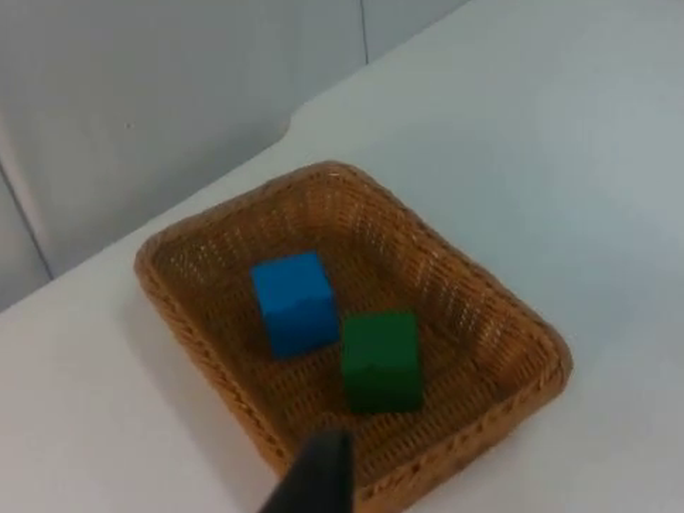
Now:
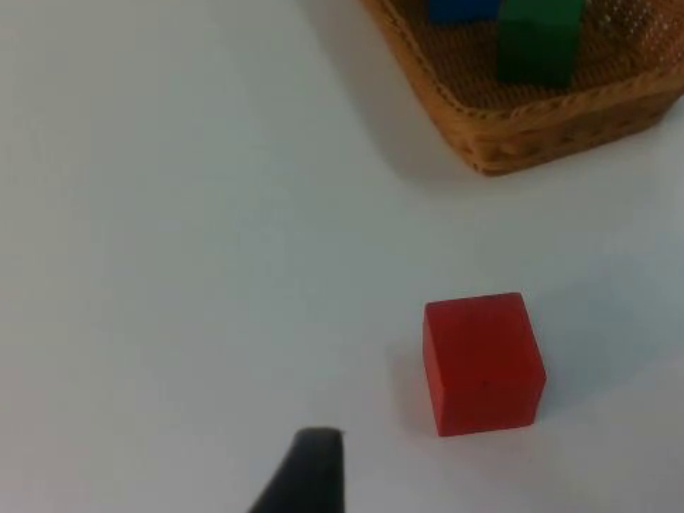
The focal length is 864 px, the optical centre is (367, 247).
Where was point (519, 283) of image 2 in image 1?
out of view
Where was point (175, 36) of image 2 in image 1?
[14, 427]
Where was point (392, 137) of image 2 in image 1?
[261, 503]
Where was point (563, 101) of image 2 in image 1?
[421, 461]
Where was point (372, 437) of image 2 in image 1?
out of view
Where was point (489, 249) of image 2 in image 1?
out of view
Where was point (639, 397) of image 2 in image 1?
out of view
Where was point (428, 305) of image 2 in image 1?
out of view
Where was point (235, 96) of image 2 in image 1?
[88, 491]
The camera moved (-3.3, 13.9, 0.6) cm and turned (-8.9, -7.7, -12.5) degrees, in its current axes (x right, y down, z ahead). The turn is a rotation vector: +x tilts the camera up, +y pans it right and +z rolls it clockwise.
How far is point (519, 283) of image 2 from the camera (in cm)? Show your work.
Same point in image 1: out of view, so can't triangulate
Estimated depth ≈ 49.5 cm
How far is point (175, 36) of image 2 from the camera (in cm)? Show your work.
Same point in image 1: (14, 427)
Lens distortion: small
With the camera's turn undone = (14, 427) rotated by (8.9, 7.7, 12.5) degrees = (132, 223)
Disparity in y = 223 - 36 = 187 px
Pixels from centre = 223 - 247 = -24 px
Depth = (focal length * move down - pixels from centre * move ahead) / disparity = (864 * 13.9 - (-24) * 0.6) / 187 = (12009.6 - (-14.4)) / 187 = 12024 / 187 = 64.3 cm
